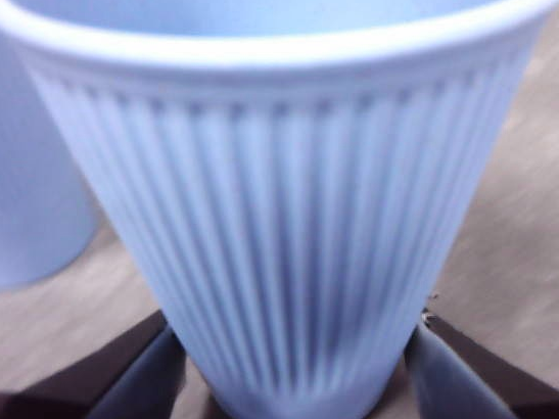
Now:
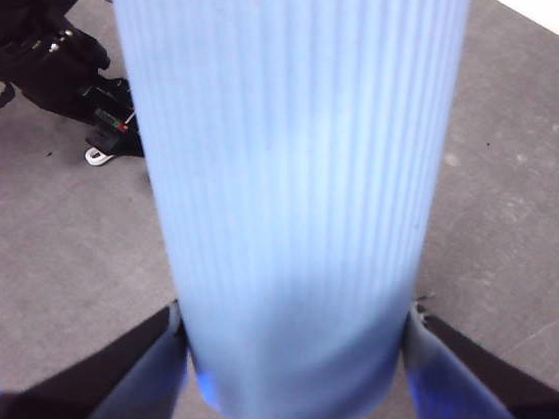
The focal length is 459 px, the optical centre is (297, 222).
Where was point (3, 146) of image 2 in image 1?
out of view
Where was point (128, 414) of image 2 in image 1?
on the gripper
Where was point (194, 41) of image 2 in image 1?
moved
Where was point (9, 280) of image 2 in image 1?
out of view
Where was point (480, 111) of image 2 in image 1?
hidden
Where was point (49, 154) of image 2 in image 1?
out of view
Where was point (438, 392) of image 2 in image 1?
on the gripper
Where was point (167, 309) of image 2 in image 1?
on the gripper
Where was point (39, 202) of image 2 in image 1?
out of view
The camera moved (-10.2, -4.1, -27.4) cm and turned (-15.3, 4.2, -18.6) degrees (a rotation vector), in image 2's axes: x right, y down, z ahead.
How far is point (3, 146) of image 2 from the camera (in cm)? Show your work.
Same point in image 1: out of view, so can't triangulate
Depth by eye: about 41.7 cm
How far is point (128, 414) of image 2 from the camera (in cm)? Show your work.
Same point in image 1: it moves with the camera, so can't triangulate
Depth by eye: about 9.0 cm
